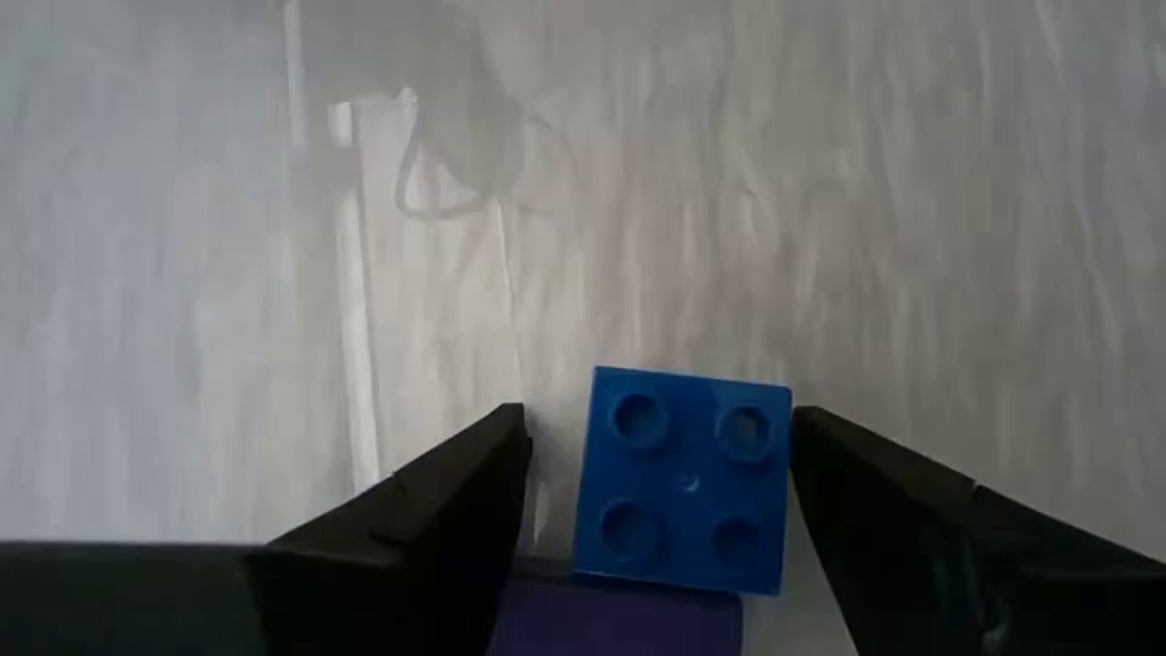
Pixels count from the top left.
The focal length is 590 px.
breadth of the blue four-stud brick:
1.2 inches.
